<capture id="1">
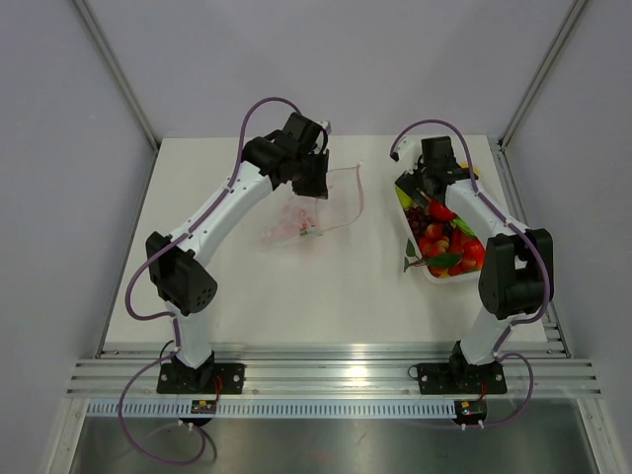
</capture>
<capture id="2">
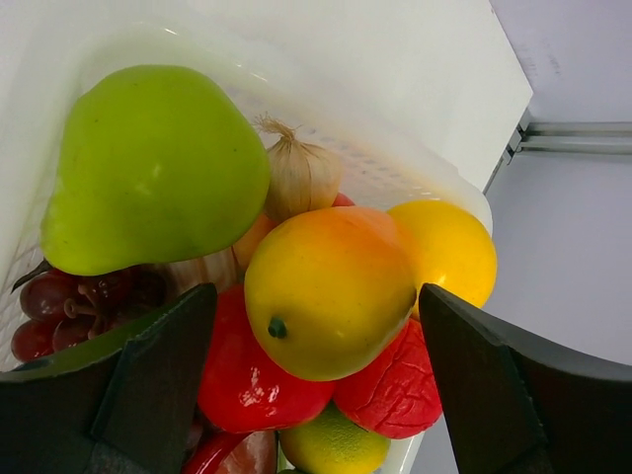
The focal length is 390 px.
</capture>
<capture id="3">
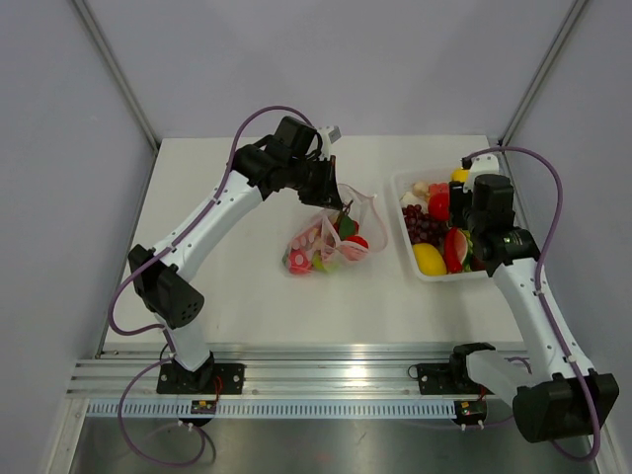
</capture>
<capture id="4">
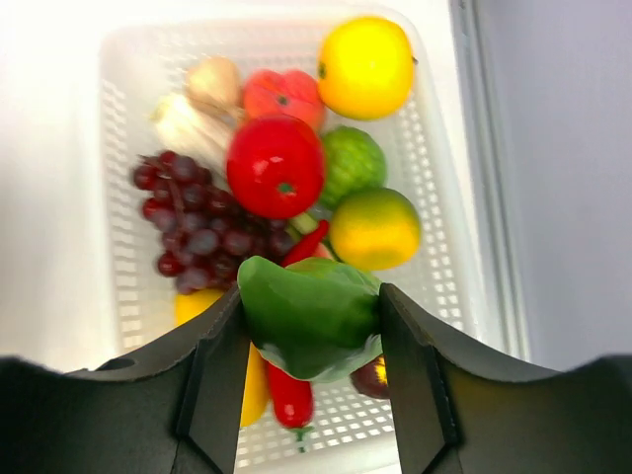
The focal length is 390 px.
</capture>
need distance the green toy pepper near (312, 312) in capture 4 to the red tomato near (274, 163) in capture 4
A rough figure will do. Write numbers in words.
seventeen centimetres
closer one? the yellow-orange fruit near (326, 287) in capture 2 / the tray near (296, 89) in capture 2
the yellow-orange fruit
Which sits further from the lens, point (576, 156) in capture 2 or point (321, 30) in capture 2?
point (576, 156) in capture 2
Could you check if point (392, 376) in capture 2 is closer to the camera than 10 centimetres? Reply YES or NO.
NO
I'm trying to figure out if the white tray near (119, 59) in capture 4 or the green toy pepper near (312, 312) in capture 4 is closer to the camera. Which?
the green toy pepper
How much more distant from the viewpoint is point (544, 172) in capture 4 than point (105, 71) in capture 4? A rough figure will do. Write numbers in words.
fourteen centimetres
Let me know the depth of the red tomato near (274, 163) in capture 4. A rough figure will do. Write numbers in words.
twenty-seven centimetres
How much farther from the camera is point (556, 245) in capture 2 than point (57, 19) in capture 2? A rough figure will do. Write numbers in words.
thirty-one centimetres
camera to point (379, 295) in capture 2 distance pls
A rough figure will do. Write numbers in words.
thirteen centimetres
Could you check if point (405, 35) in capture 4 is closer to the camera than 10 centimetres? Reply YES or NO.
NO
